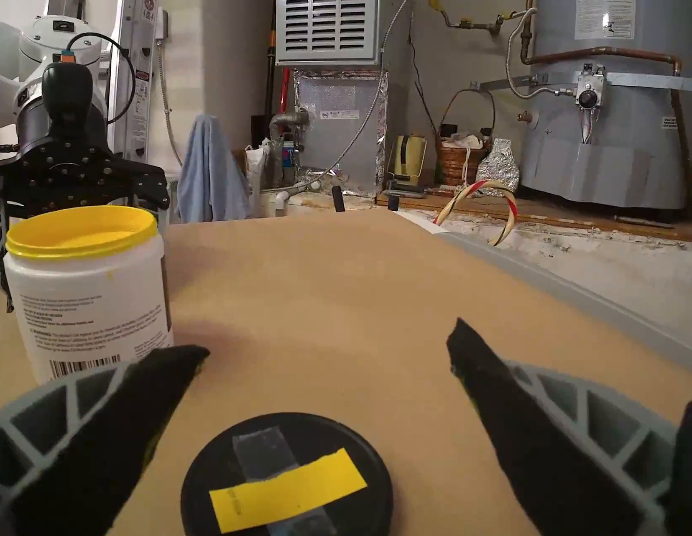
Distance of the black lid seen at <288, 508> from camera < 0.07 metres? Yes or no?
no

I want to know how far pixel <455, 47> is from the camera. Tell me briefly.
Somewhere near 1.7 metres.

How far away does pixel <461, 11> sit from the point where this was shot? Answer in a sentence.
It's roughly 1.7 metres from the lens.

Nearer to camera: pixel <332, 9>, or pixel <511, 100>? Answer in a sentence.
That's pixel <332, 9>.

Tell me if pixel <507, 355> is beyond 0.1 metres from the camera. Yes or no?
yes

